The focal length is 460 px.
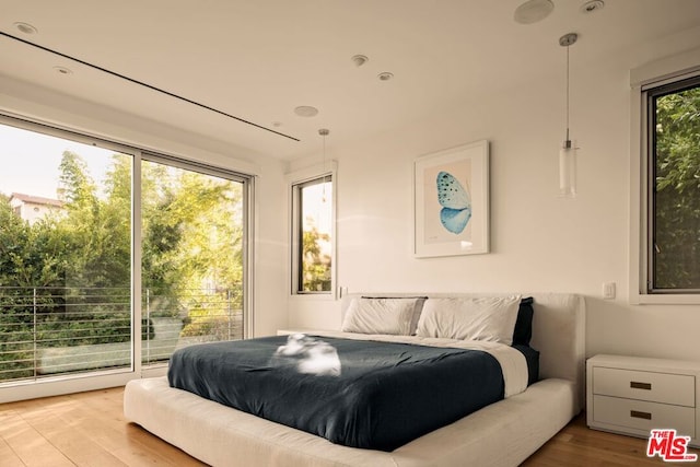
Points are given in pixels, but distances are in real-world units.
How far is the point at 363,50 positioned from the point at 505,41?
3.08 feet

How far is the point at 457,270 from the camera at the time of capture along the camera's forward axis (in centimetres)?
403

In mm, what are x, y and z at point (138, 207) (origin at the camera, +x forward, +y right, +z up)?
(4344, -2008, 249)

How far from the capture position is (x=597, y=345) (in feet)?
10.6

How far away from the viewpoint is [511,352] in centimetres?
288

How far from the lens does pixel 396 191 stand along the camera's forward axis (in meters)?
4.59

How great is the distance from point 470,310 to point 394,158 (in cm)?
185

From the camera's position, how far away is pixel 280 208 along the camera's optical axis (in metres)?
5.61

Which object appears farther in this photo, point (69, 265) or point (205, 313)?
point (205, 313)

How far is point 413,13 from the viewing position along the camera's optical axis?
2713mm

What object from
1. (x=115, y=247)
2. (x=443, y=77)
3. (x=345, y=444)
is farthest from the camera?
(x=115, y=247)

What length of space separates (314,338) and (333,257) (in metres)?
1.69

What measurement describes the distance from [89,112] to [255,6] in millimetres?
2159

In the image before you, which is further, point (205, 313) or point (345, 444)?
point (205, 313)

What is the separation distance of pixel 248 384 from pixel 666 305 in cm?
264

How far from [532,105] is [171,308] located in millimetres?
3818

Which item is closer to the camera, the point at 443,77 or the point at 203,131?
the point at 443,77

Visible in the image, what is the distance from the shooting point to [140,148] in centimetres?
439

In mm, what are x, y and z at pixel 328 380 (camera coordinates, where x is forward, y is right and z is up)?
(2086, -97, -668)

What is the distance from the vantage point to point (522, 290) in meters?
3.62

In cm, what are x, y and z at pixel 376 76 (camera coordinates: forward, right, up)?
(351, 21, 121)

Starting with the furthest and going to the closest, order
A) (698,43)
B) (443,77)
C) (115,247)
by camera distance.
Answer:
(115,247)
(443,77)
(698,43)

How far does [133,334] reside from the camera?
4.24 metres
